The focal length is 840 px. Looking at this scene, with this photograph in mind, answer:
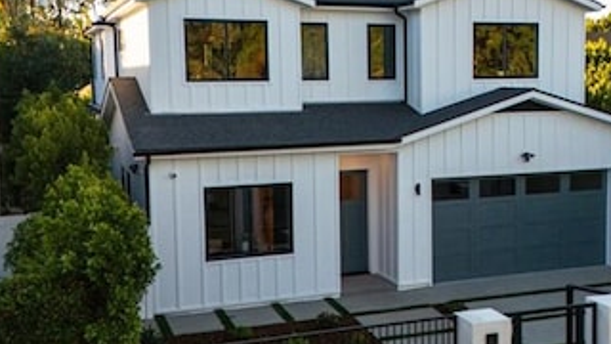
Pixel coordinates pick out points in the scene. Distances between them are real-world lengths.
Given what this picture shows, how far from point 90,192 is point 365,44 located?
9.14m

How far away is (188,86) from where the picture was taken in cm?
1598

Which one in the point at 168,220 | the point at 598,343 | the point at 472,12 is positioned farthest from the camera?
the point at 472,12

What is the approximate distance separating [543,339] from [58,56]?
25.1 m

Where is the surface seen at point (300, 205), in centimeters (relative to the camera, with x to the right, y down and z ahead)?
(-7, 59, 1489)

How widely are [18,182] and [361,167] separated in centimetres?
634

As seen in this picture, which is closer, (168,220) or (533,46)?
(168,220)

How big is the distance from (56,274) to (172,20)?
9.10 meters

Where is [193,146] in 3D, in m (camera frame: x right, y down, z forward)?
(-1.80, -0.43, 14.07)

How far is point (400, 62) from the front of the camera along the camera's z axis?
17.7 metres

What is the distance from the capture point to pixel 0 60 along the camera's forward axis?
3180 cm

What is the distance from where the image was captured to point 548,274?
16133 mm

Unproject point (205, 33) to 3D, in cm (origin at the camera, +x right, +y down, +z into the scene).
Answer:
(-185, -260, 1602)

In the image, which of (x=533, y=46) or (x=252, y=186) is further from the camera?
(x=533, y=46)

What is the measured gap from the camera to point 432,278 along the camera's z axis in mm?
15670

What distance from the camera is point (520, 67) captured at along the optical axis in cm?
1752

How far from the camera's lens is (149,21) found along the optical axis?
15625 mm

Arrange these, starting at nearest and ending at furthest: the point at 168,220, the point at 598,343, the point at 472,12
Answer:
1. the point at 598,343
2. the point at 168,220
3. the point at 472,12

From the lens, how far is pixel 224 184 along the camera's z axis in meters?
14.5

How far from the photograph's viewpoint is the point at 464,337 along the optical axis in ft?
28.4

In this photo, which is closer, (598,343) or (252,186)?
(598,343)

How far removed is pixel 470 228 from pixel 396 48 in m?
4.31

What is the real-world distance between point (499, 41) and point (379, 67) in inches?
103
